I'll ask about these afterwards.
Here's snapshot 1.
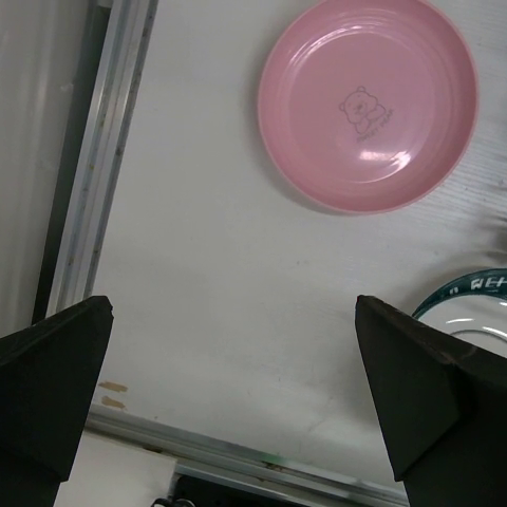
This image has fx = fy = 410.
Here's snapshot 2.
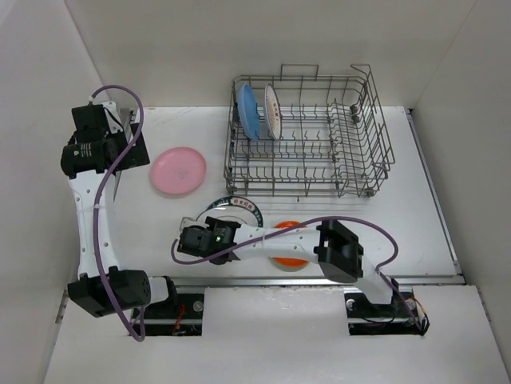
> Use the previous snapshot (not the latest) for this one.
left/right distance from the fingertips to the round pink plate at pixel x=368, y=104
Right by 12.3 centimeters.
